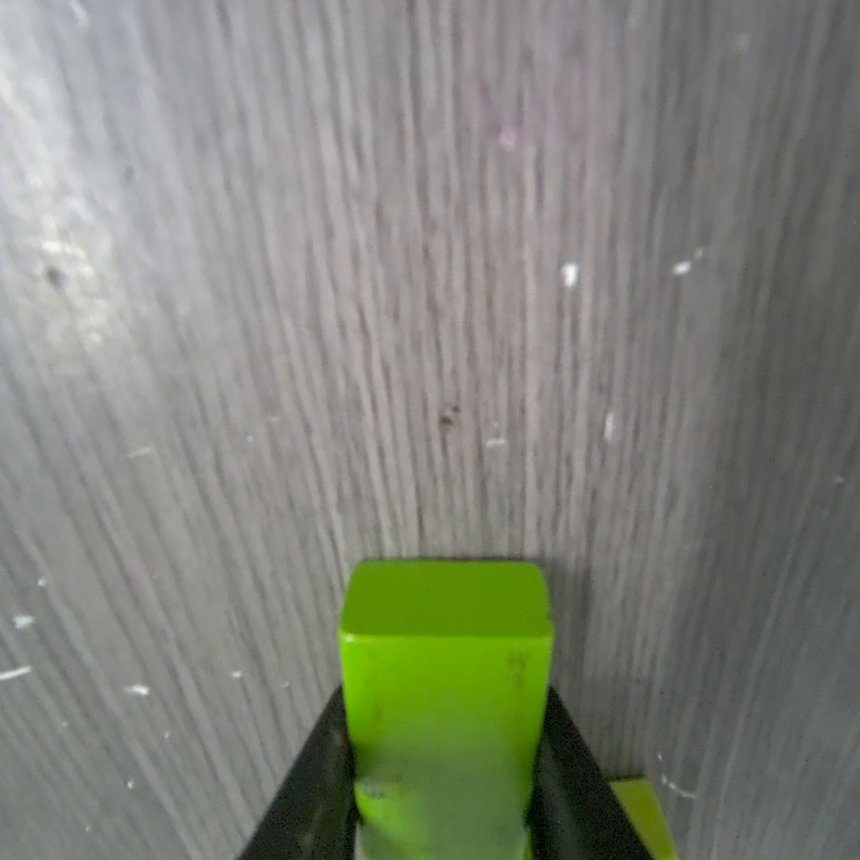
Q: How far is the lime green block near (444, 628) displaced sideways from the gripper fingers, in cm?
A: left 0.2 cm
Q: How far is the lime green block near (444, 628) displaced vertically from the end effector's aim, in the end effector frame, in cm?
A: up 3.1 cm
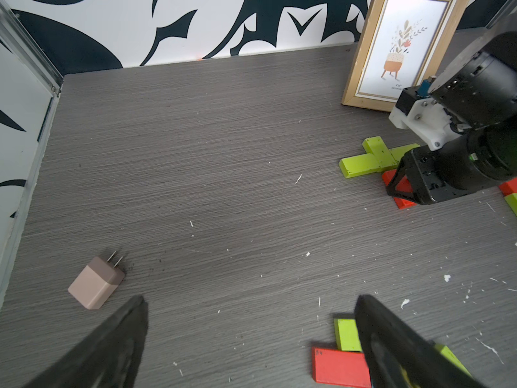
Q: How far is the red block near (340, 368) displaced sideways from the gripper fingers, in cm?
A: right 10.3 cm
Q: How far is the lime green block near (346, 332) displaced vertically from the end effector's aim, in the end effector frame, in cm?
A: down 17.1 cm
